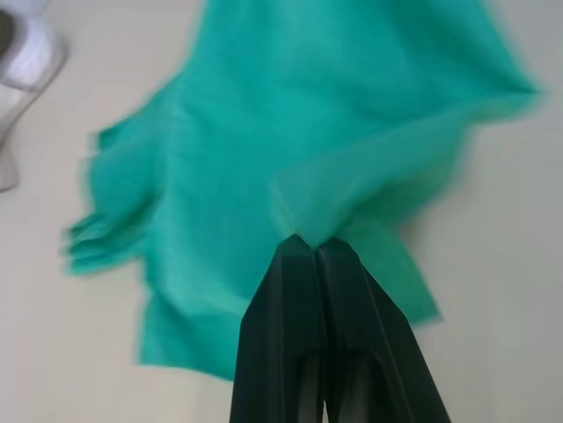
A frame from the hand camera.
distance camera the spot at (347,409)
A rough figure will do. Approximately 6 cm
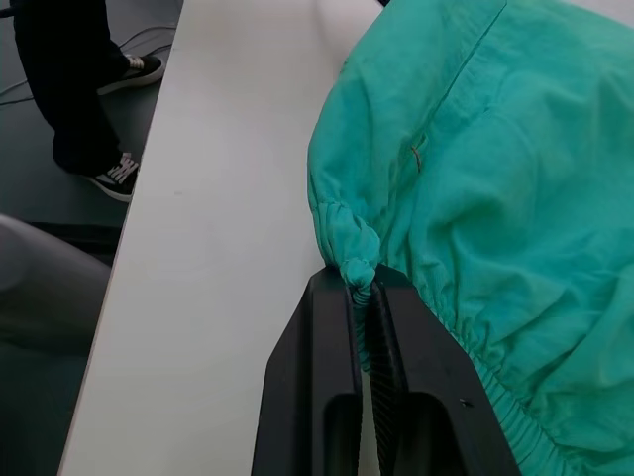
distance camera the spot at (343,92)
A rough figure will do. Approximately 10 cm
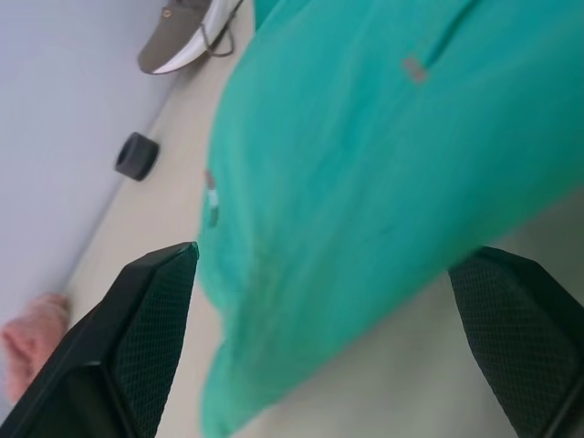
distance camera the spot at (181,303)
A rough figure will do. Approximately 9 cm
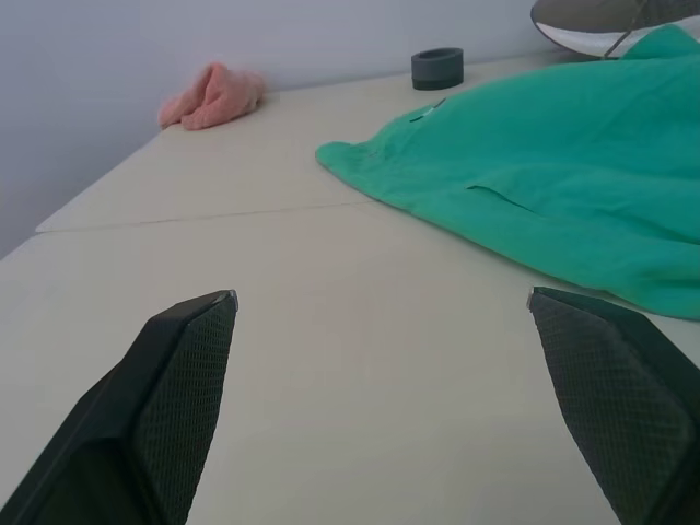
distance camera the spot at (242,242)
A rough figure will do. Approximately 31 cm
